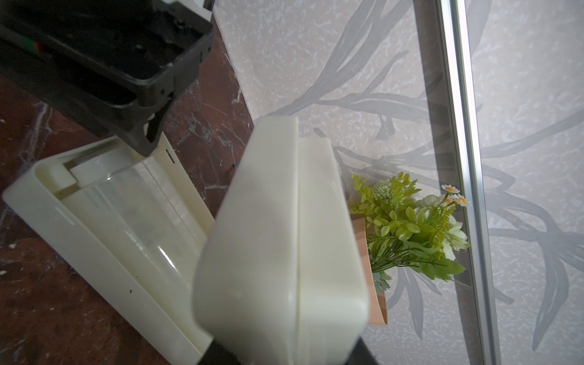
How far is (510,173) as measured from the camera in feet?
1.34

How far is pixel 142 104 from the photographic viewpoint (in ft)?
0.29

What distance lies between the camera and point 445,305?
1.766 ft

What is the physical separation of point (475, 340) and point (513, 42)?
0.63 m

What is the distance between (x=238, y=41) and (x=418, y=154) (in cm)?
45.6

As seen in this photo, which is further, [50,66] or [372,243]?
[372,243]

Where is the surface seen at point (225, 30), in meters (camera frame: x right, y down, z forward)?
(-0.149, -0.319, 0.460)

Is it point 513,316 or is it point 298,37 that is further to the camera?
point 513,316

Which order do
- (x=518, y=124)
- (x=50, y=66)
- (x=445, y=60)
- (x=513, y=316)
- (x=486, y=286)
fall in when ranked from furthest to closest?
(x=513, y=316) > (x=486, y=286) > (x=518, y=124) > (x=445, y=60) > (x=50, y=66)

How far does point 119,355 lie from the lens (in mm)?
171

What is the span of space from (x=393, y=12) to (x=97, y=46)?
45.5 cm

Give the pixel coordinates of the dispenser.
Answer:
(92, 250)

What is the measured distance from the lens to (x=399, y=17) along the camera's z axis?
0.38 m

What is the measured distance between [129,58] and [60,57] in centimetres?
2.5

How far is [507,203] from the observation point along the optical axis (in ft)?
1.40

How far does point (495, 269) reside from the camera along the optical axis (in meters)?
0.47

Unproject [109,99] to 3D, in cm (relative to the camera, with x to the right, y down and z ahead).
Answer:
(-8.0, -3.4, 8.8)

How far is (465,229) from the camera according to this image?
17.56 inches
